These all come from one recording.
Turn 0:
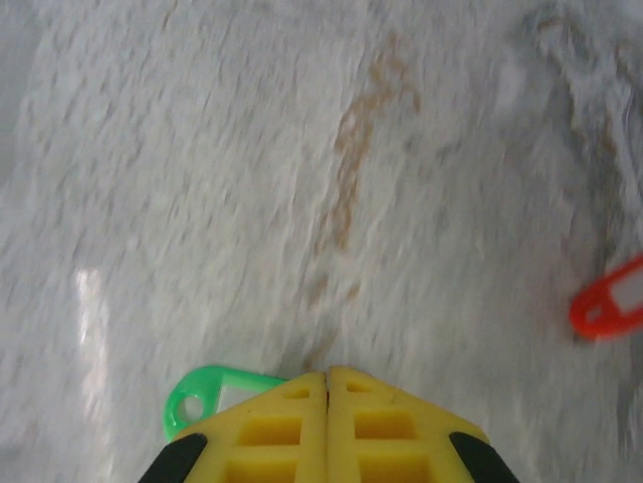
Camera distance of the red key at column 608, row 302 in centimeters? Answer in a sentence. From where the picture was taken, the red key at column 608, row 302 is about 10.9cm away.
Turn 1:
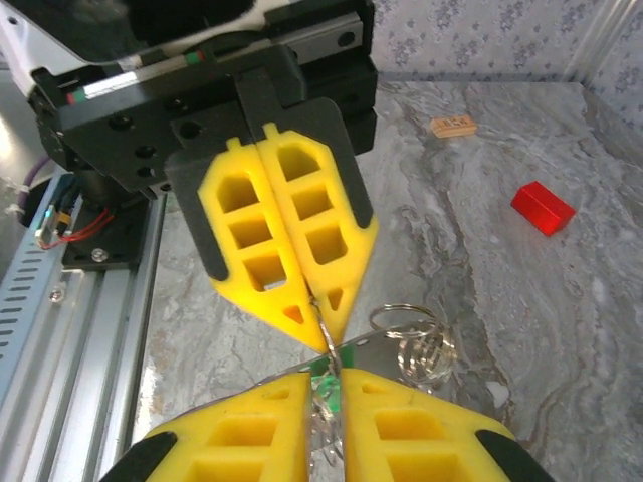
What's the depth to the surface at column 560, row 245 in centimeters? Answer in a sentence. Measured from the camera, the surface at column 560, row 245 is 44.6cm away.
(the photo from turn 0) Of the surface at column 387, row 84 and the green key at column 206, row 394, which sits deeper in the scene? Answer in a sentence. Between the surface at column 387, row 84 and the green key at column 206, row 394, the greater distance from the camera belongs to the surface at column 387, row 84.
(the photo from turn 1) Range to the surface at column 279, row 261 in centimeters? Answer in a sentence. The surface at column 279, row 261 lies at roughly 11.3cm from the camera.
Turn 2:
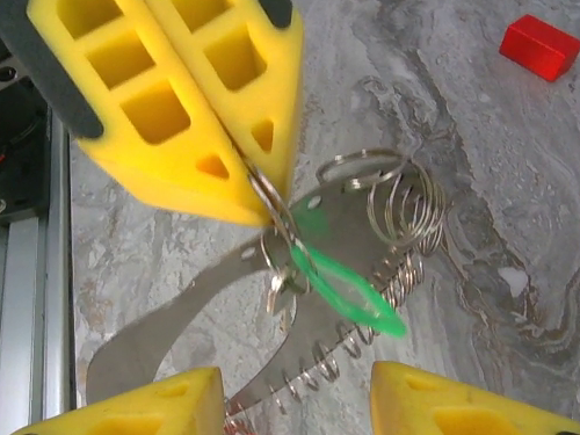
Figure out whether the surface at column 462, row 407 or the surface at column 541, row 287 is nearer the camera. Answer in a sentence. In the depth comparison of the surface at column 541, row 287 and the surface at column 462, row 407, the closer one is the surface at column 462, row 407.
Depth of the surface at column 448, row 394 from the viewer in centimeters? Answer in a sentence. The surface at column 448, row 394 is at a depth of 7.5cm.
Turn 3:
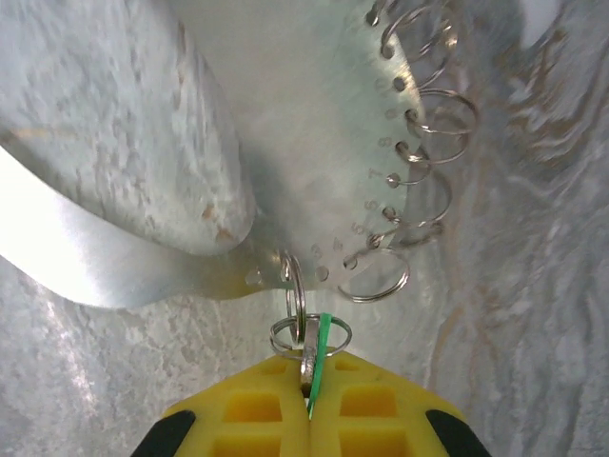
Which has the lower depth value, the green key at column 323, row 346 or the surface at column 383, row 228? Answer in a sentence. Of the green key at column 323, row 346 and the surface at column 383, row 228, nearest the camera position is the green key at column 323, row 346.
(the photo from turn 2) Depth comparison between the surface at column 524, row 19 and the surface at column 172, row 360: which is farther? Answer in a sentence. Of the surface at column 524, row 19 and the surface at column 172, row 360, the camera is farther from the surface at column 524, row 19.
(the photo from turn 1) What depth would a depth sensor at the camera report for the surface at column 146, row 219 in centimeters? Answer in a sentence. The camera sees the surface at column 146, row 219 at a depth of 41.6cm.
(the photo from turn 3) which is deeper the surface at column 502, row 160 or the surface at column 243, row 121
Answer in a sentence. Of the surface at column 502, row 160 and the surface at column 243, row 121, the one with the larger depth is the surface at column 502, row 160.
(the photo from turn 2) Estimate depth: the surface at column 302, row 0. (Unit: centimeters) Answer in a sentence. The image puts the surface at column 302, row 0 at a depth of 50.1cm.
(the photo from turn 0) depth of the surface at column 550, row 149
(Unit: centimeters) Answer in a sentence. The distance between the camera and the surface at column 550, row 149 comes out to 12.0cm.
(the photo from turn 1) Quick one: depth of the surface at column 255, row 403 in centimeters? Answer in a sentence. The range from the camera to the surface at column 255, row 403 is 7.5cm.
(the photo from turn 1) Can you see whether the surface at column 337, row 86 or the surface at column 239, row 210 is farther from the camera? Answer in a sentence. Of the surface at column 337, row 86 and the surface at column 239, row 210, the more distant from the viewpoint is the surface at column 337, row 86.
